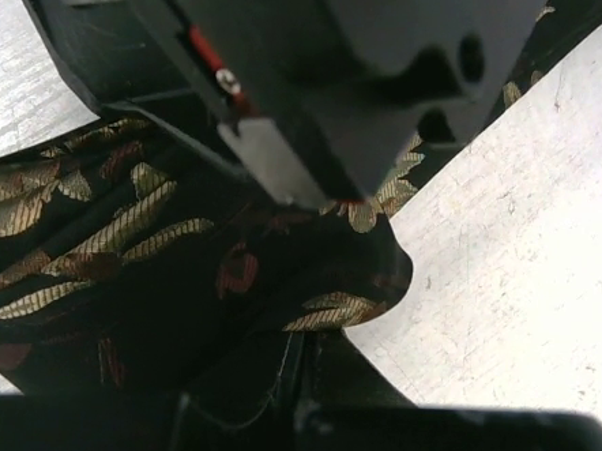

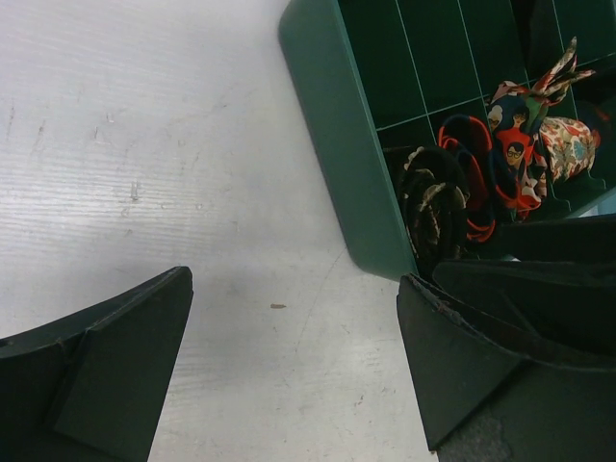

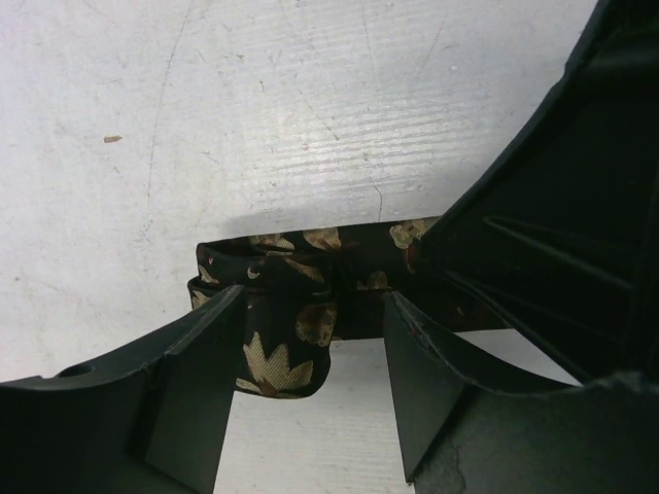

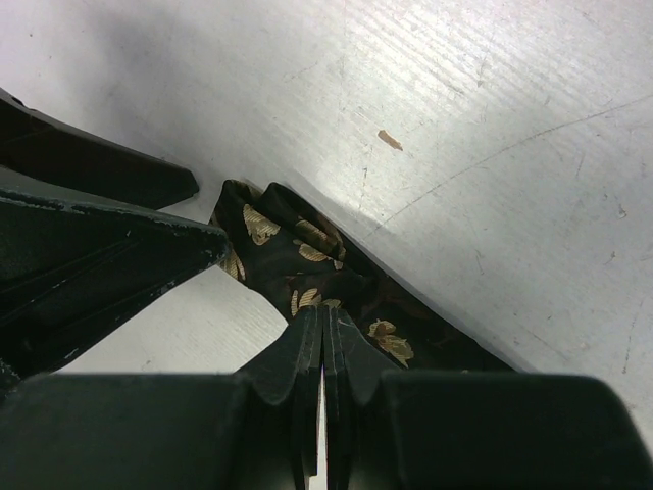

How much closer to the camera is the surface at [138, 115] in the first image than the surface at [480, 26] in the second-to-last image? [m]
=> 0.057 m
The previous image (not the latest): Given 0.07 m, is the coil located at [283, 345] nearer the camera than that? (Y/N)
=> N
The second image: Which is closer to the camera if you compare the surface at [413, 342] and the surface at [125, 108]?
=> the surface at [413, 342]
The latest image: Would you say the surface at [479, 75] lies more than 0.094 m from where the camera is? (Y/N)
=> Y
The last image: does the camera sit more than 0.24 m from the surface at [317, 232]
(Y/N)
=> N
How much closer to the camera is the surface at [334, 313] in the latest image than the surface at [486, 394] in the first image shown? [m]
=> 0.053 m
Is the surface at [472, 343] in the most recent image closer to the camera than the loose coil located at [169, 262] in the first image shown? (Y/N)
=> N
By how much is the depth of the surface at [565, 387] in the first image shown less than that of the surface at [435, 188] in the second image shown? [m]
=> 0.054 m
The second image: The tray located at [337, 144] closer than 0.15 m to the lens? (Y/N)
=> N
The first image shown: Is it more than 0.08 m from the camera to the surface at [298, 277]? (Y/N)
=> Y
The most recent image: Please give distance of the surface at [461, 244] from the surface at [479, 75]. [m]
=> about 0.067 m
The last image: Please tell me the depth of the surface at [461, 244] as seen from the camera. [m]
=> about 0.170 m
